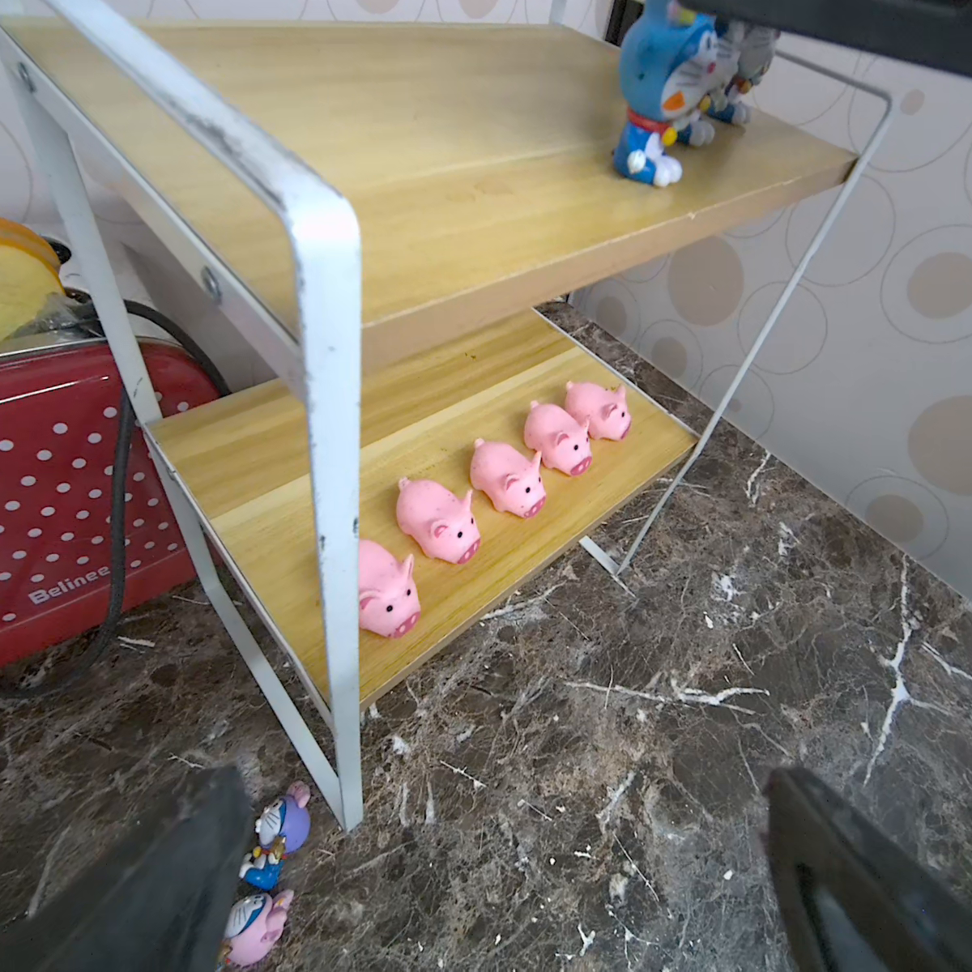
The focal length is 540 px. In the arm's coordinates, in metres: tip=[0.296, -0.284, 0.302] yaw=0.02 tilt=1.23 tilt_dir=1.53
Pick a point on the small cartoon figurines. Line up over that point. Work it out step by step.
Small cartoon figurines: at (652, 101)
Where the gripper would land: (410, 960)
Error right in the image ≈ 0.033 m
Error up in the image ≈ 0.163 m
Image right, in the arm's axes = (cos(yaw), sin(yaw)) = (cos(0.02), sin(0.02)) = (1.000, 0.020)
Image up, in the arm's axes = (-sin(yaw), cos(yaw)) = (-0.020, 1.000)
Move = error right × image right + error up × image up = 0.033 × (1.000, 0.020) + 0.163 × (-0.020, 1.000) = (0.030, 0.164) m
Goal = tip + move = (0.296, -0.284) + (0.030, 0.164) = (0.326, -0.120) m
Length of the move = √(0.030² + 0.164²) = 0.167 m
Lined up before moving (within 0.02 m)? 0.167 ≥ 0.02, so no
